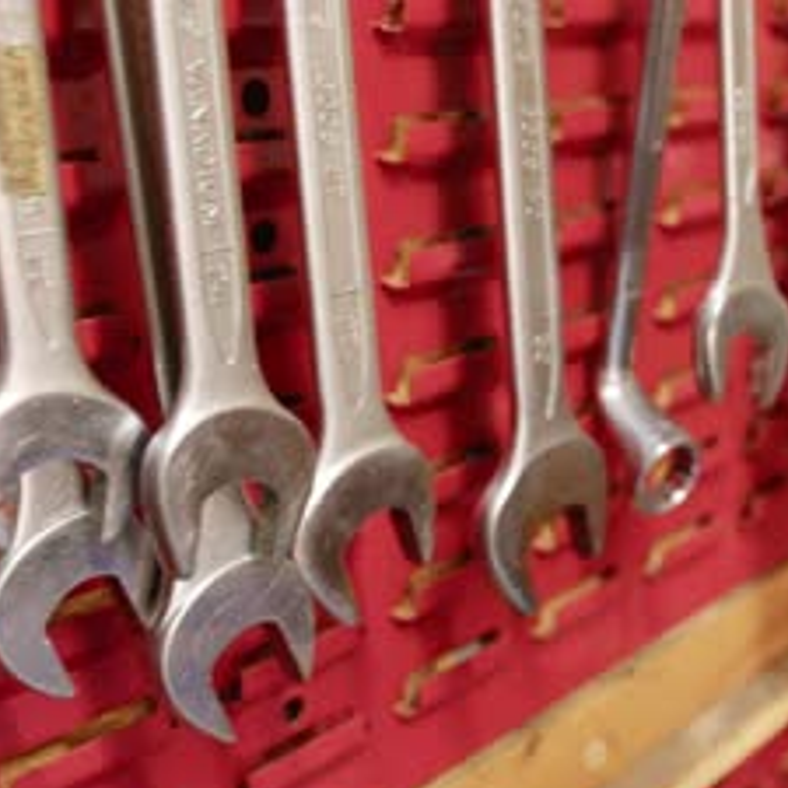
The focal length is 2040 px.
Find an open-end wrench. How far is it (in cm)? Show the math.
Location: (54, 576)
Edge pixels: (15, 677), (78, 474)
Size in the image = sqrt((78 - 15)^2 + (677 - 474)^2) = 213 px
Physical size ≈ 4.9 cm
Distance from the camera = focal length * physical size / size in the image = 2040 * 4.9 / 213 = 46.9 cm
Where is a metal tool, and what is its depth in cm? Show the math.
Location: (225, 614)
Edge pixels: (190, 723), (253, 527)
Size in the image = sqrt((253 - 190)^2 + (723 - 527)^2) = 206 px
Physical size ≈ 5.1 cm
Distance from the camera = focal length * physical size / size in the image = 2040 * 5.1 / 206 = 50.5 cm
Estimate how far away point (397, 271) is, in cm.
57.6
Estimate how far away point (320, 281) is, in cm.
51.0
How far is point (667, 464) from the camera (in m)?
0.668
